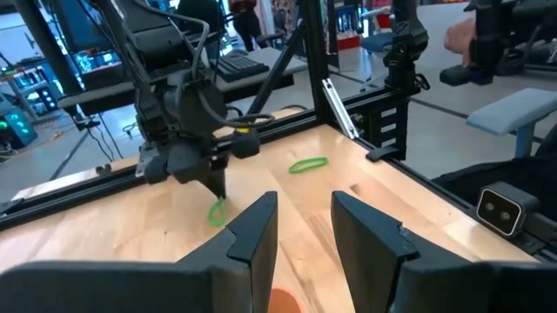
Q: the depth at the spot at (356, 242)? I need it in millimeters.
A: Roughly 82 millimeters.
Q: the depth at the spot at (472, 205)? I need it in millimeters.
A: Roughly 377 millimeters.
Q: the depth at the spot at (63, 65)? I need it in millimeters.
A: Roughly 831 millimeters.
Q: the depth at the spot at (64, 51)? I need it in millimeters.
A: Roughly 824 millimeters.
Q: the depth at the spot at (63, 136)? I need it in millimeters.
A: Roughly 3877 millimeters.
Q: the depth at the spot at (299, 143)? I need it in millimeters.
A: Roughly 618 millimeters.
